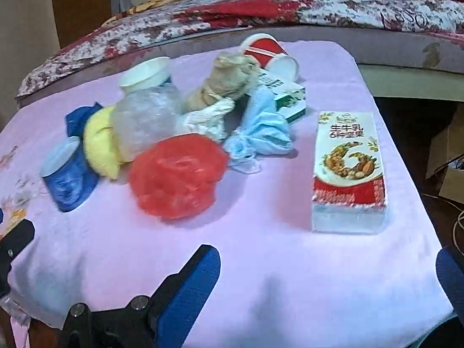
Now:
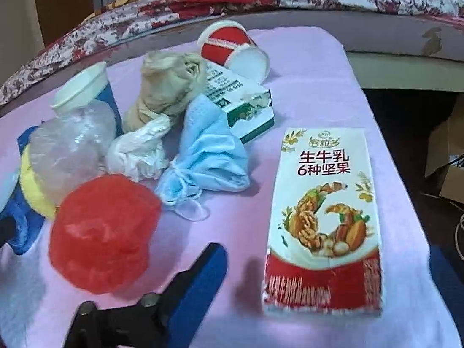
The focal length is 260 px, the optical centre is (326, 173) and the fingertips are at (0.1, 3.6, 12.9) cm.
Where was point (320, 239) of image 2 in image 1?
[346, 170]
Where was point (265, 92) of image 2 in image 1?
[301, 89]
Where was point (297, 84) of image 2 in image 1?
[320, 87]
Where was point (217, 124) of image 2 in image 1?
[271, 106]
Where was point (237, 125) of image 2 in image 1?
[281, 110]
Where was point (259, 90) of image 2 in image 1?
[296, 87]
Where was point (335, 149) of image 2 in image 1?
[354, 124]
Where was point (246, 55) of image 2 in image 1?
[282, 62]
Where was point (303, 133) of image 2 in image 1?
[332, 114]
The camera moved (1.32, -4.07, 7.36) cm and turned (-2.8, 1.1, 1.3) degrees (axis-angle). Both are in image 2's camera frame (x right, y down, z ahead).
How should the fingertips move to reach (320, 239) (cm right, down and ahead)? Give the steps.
In image 1: (346, 170)
Lens distortion: small
Without the rotation = (346, 170) rotated by (2.8, -1.1, -1.3) degrees = (341, 157)
Disparity in y = 157 - 239 = -82 px
Pixels from centre = 157 - 173 = -16 px
Depth = (focal length * move down - pixels from centre * move ahead) / disparity = (260 * (-4.07) - (-16) * 7.36) / (-82) = (-1058.2 - (-117.76)) / (-82) = -940.44 / (-82) = 11.5 cm
Right of the camera = (x - centre x) * depth / focal length = (320 - 326) * 11.5 / 260 = -0.3 cm
Down from the camera = (y - centre y) * depth / focal length = (239 - 173) * 11.5 / 260 = 2.9 cm
Offset = (right, down, depth) - fingertips = (-0.3, 2.9, 11.5) - (0.1, 3.6, 12.9) = (-0.4, -0.7, -1.4) cm
Would the fingertips close on that exact spot? maybe
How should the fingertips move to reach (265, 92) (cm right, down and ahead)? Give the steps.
In image 1: (301, 89)
Lens distortion: too large to triangulate
Depth: about 19.2 cm
Right of the camera: about -4.8 cm
Down from the camera: about -6.3 cm
Offset = (right, down, depth) - fingertips = (-4.8, -6.3, 19.2) - (0.1, 3.6, 12.9) = (-4.9, -9.9, 6.3) cm
Would the fingertips close on that exact spot? no
